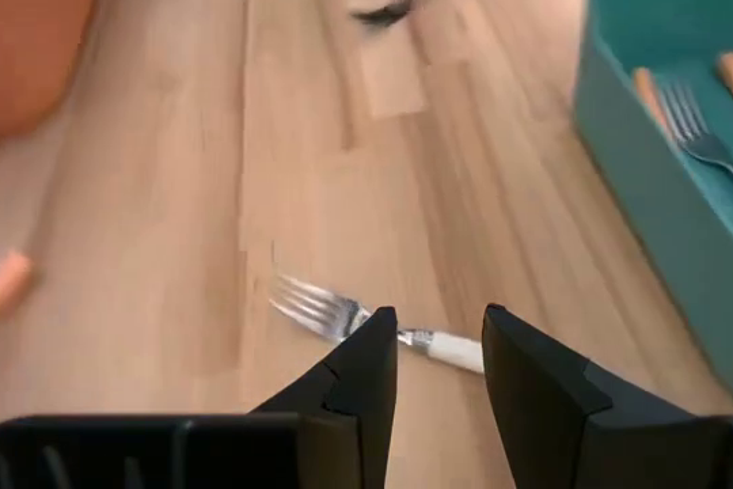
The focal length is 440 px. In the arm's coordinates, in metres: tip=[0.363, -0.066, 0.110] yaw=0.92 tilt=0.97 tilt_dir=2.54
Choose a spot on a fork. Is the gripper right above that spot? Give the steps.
Fork: pixel (331, 314)
Where the gripper would land: (444, 429)
Offset right in the image ≈ -0.056 m
Offset up in the image ≈ 0.059 m
Image right, in the arm's axes = (cos(yaw), sin(yaw)) = (cos(0.92), sin(0.92)) = (0.606, 0.796)
Image up, in the arm's axes = (-sin(yaw), cos(yaw)) = (-0.796, 0.606)
Move = offset right * image right + offset up * image up = -0.056 * (0.606, 0.796) + 0.059 * (-0.796, 0.606) = (-0.081, -0.009) m
Goal = tip + move = (0.363, -0.066) + (-0.081, -0.009) = (0.282, -0.075) m
Distance to move = sqrt((-0.081)^2 + (-0.009)^2) = 0.081 m
Lined up (within 0.02 m)? 0.081 >= 0.02, so no
